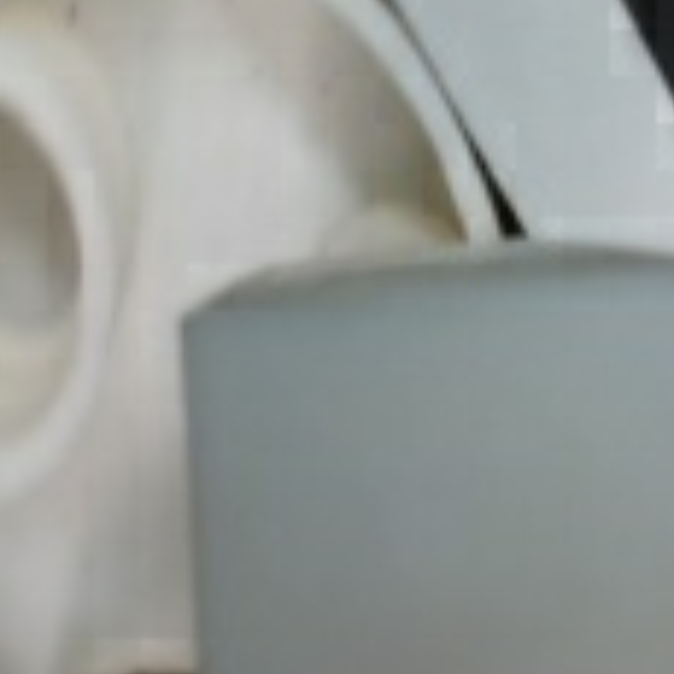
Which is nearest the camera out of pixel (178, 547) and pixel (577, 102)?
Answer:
pixel (577, 102)
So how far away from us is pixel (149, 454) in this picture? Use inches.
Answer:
5.7 inches
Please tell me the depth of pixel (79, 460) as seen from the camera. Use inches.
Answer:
5.7 inches
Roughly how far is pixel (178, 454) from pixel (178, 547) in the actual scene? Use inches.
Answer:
0.4 inches
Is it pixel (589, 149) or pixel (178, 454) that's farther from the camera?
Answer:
pixel (178, 454)
